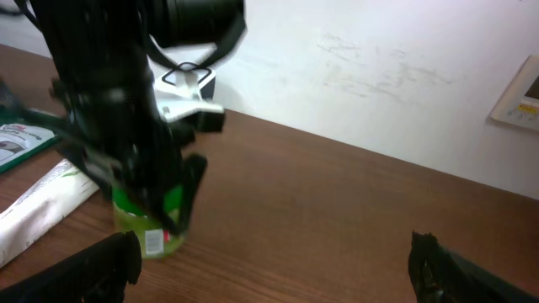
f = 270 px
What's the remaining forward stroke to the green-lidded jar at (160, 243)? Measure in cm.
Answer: About 11.8 centimeters.
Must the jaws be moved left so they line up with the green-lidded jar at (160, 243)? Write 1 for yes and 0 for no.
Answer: 1
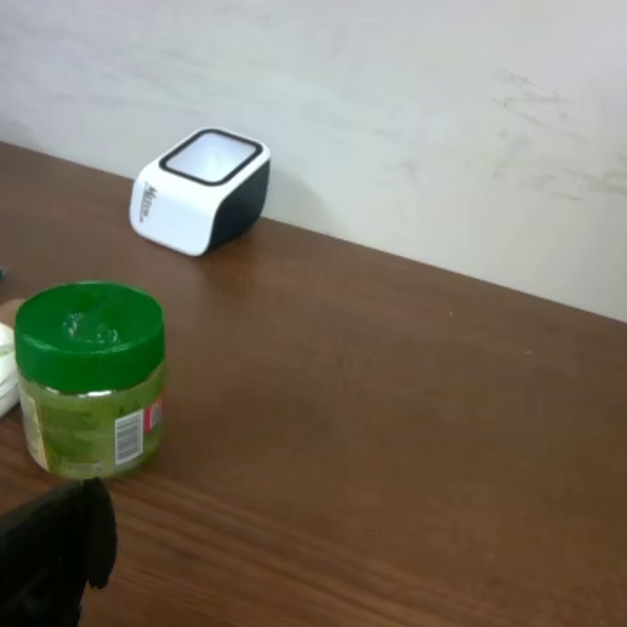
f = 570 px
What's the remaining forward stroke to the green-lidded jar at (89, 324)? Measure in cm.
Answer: About 16.7 centimeters.
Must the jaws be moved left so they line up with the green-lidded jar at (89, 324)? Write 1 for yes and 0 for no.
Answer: 1
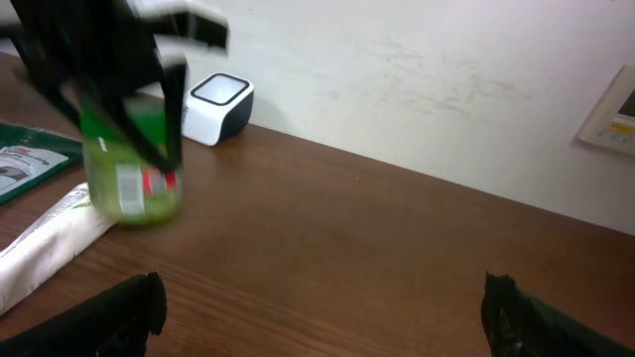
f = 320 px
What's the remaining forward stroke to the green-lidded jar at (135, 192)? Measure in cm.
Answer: About 14.9 centimeters.
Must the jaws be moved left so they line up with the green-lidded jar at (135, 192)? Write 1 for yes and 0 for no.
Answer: 1
